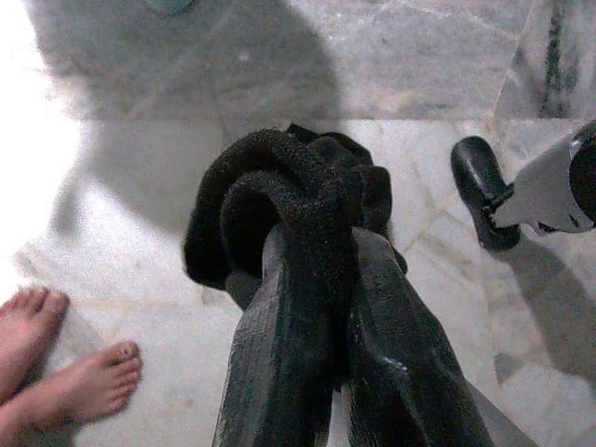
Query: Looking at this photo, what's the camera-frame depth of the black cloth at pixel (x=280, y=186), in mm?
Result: 81 mm
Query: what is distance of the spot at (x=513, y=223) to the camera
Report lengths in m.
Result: 0.555 m
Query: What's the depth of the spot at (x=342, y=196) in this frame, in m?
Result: 0.069 m
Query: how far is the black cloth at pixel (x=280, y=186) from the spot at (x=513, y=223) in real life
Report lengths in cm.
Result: 57.2 cm
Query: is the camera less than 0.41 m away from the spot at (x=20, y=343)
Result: no
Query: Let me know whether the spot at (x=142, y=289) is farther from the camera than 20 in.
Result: yes
